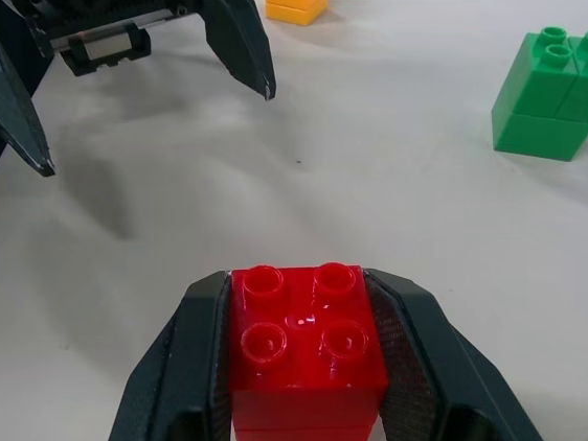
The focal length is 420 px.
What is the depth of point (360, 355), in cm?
7.5
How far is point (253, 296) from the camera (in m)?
0.09
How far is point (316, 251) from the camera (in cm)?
14.4
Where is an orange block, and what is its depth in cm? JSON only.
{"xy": [302, 17], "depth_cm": 24.9}
